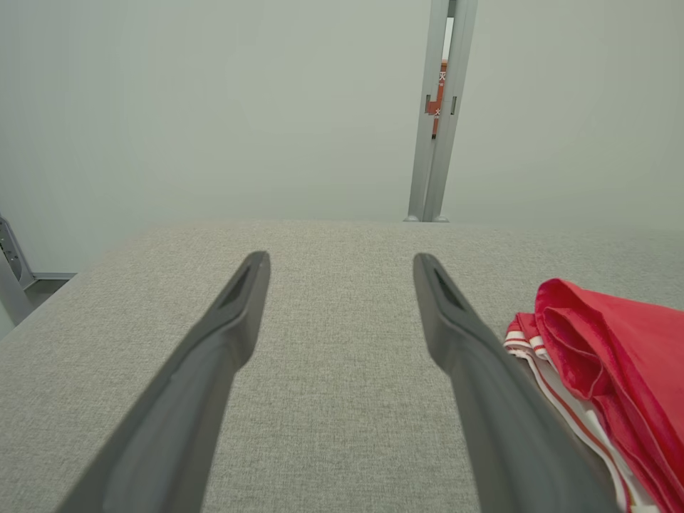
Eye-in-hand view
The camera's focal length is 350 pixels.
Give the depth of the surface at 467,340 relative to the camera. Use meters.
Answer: 0.077 m
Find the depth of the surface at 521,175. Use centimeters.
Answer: 76.3 cm
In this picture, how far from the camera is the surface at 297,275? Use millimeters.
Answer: 352 mm
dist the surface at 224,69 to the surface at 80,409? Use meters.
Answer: 0.626 m
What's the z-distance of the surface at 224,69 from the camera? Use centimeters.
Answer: 64.1 cm
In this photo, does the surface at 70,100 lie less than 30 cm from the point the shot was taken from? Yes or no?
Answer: No
